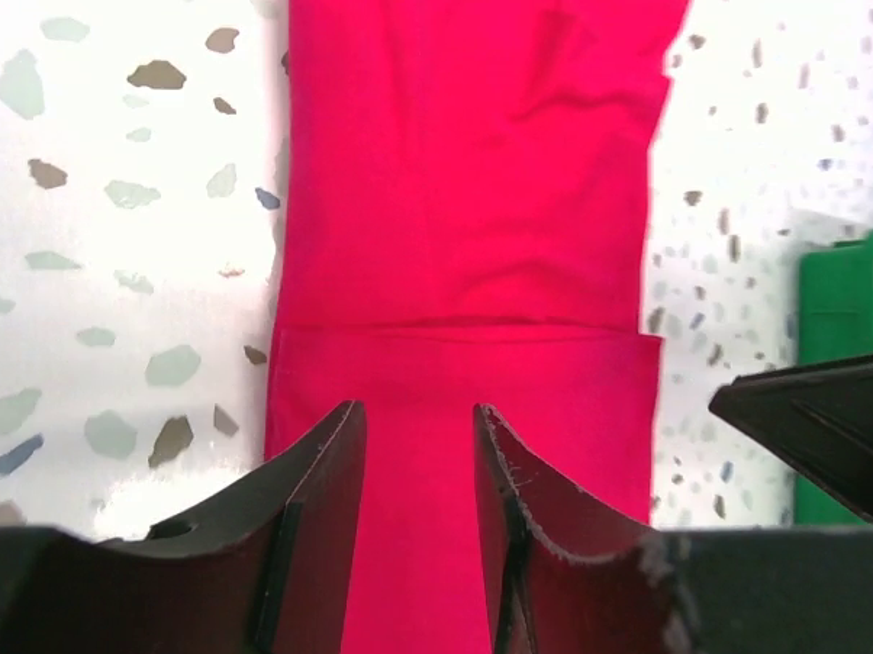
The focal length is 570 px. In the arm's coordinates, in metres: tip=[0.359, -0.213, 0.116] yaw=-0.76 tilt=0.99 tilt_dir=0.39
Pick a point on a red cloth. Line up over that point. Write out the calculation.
Red cloth: pixel (476, 106)
Going straight down, the gripper lands at: (300, 385)
Gap right in the picture: about 0.084 m
Gap up in the picture: about 0.131 m
Picture right, in the arm's axes = (cos(yaw), sin(yaw)) = (cos(-0.76), sin(-0.76)) = (0.725, -0.689)
Picture up, in the arm's axes = (-sin(yaw), cos(yaw)) = (0.689, 0.725)
Move = gap right * picture right + gap up * picture up = 0.084 * (0.725, -0.689) + 0.131 * (0.689, 0.725) = (0.151, 0.037) m
New position = tip + move = (0.359, -0.213) + (0.151, 0.037) = (0.510, -0.176) m
Length of the move = sqrt(0.151^2 + 0.037^2) = 0.155 m
Lined up before the move (within 0.02 m)? 0.155 >= 0.02, so no
